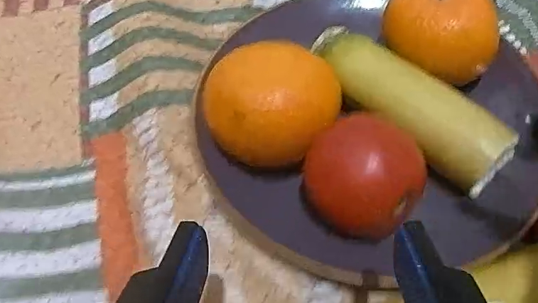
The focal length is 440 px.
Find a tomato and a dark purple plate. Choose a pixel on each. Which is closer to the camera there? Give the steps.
Tomato: pixel (363, 170), depth ~ 16.1 cm
Dark purple plate: pixel (470, 231), depth ~ 18.5 cm
Compare the depths: 16.1 < 18.5
Answer: tomato
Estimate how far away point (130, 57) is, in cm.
23.7
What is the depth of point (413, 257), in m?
0.099
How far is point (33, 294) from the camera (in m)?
0.164
